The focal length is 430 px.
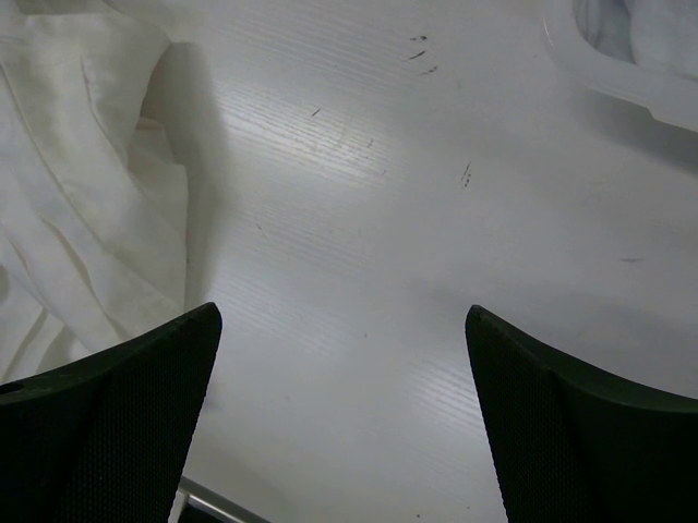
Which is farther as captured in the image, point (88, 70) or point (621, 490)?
point (88, 70)

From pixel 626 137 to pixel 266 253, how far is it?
10.34 inches

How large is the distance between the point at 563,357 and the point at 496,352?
0.074 ft

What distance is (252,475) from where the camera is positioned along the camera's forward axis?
372 mm

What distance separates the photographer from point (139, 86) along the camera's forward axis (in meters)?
0.302

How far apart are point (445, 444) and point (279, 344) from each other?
150 mm

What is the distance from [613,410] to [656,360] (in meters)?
0.277

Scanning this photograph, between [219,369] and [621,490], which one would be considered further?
[219,369]

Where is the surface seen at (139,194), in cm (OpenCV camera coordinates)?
(-15.1, -4.4, 29.1)

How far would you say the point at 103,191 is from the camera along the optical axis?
28.1 centimetres

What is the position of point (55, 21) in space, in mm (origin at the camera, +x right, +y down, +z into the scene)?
(-198, -155, 277)

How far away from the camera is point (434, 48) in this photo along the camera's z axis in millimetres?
288

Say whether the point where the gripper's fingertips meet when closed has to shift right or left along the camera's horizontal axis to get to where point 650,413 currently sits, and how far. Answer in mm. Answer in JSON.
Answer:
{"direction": "right", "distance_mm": 44}

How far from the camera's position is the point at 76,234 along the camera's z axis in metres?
0.291

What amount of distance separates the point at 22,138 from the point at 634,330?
419 mm

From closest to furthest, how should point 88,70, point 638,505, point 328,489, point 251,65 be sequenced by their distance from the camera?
point 638,505, point 88,70, point 251,65, point 328,489

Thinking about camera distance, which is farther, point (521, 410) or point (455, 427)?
point (455, 427)

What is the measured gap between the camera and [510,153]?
0.286 metres

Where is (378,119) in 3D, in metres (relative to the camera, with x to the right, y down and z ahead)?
(0.014, -0.099, 0.303)

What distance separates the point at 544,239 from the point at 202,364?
0.239 metres

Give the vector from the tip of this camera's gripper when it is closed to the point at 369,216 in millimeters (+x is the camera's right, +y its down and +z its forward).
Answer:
(13, -50, 165)

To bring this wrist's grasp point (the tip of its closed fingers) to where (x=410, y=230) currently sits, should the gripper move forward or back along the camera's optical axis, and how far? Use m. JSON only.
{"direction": "forward", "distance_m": 0.160}

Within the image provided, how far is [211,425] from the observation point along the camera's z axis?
14.71 inches

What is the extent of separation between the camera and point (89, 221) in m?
0.286

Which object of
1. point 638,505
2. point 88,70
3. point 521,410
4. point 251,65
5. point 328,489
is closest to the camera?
point 638,505

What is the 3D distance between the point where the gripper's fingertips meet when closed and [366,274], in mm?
173

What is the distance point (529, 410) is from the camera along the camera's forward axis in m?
0.093
